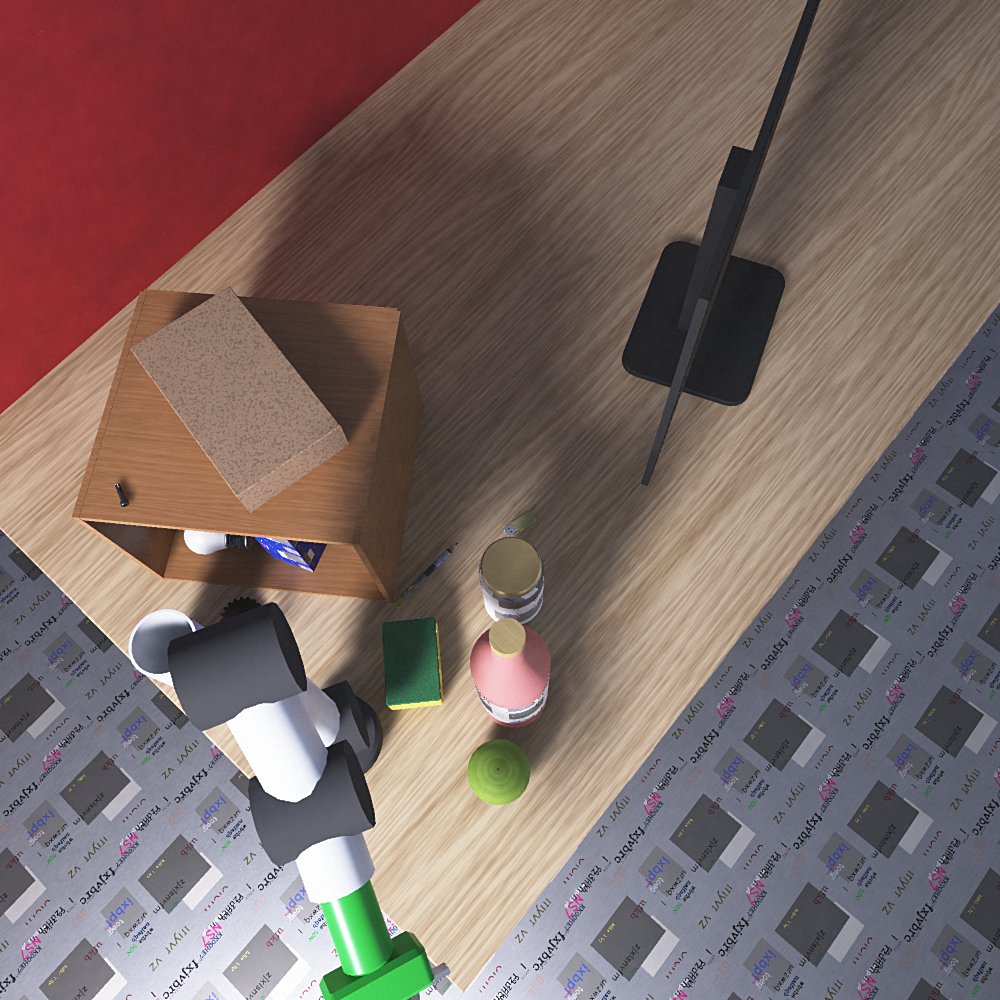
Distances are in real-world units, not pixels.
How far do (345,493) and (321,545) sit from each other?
0.21 meters

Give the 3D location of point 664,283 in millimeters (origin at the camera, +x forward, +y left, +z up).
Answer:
(1174, -221, 291)

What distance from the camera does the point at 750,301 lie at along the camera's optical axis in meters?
1.16

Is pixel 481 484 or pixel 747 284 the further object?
pixel 747 284

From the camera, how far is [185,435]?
0.88m

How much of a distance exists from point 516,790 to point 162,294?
2.128 ft

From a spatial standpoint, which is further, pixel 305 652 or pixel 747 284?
pixel 747 284

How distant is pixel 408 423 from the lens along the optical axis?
1032 millimetres

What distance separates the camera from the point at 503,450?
3.621ft

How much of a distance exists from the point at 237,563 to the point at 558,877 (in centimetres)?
90.7

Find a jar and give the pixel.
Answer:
(512, 579)

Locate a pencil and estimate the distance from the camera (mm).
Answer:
(424, 575), 1040 mm

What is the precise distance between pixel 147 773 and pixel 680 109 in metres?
1.50

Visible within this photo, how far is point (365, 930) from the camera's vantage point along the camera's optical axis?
686 millimetres

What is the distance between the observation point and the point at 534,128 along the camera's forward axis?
1.29 m

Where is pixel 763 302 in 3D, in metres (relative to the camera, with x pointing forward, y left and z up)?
(1.158, -0.349, 0.262)

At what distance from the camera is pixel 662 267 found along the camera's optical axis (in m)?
1.18

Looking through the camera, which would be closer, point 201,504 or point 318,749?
point 318,749

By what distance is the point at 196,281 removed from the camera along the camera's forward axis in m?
1.21
